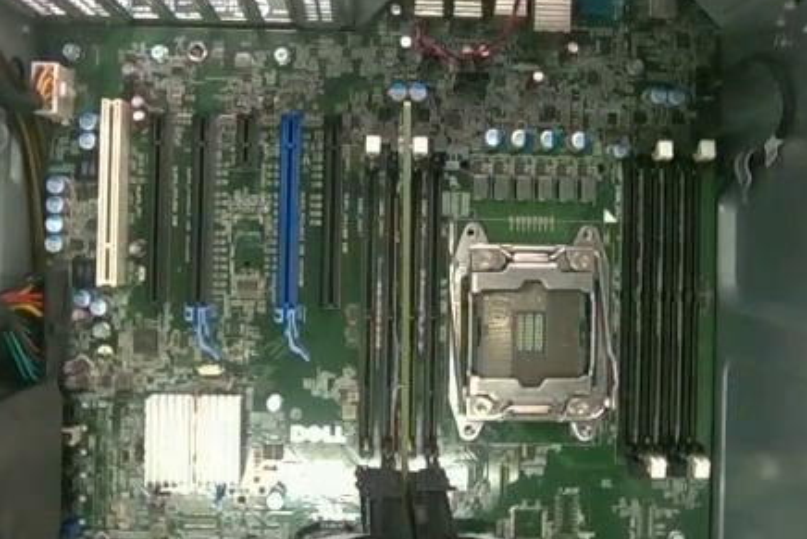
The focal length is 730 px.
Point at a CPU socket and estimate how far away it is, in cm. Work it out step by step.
Location: (532, 360)
Edge pixels: (532, 245), (532, 421)
Size in pixels = 421 - 245 = 176 px
Actual size: about 8.3 cm
Distance = focal length * actual size / size in pixels = 730 * 8.3 / 176 = 34.4 cm
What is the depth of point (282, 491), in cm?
34.5
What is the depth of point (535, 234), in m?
0.35
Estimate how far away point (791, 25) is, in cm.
28.9
